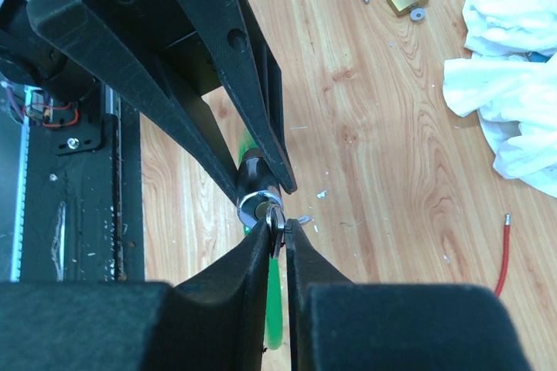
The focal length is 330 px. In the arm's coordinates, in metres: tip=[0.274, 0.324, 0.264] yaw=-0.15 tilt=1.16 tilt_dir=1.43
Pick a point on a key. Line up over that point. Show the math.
Key: at (277, 230)
Where the gripper would land: (295, 262)
Error right in the picture: about -0.001 m
Error up in the picture: about -0.003 m
Picture right, in the arm's axes = (cos(yaw), sin(yaw)) = (cos(-0.15), sin(-0.15)) = (0.989, -0.149)
Picture up, in the arm's axes = (-sin(yaw), cos(yaw)) = (0.149, 0.989)
Move = error right * picture right + error up * picture up = -0.001 * (0.989, -0.149) + (-0.003) * (0.149, 0.989) = (-0.001, -0.003) m
Goal = tip + move = (0.274, 0.324) + (-0.001, -0.003) = (0.273, 0.321) m
Length of the move = sqrt((-0.001)^2 + (-0.003)^2) = 0.003 m
Already lined up (within 0.02 m)? 0.003 < 0.02, so yes
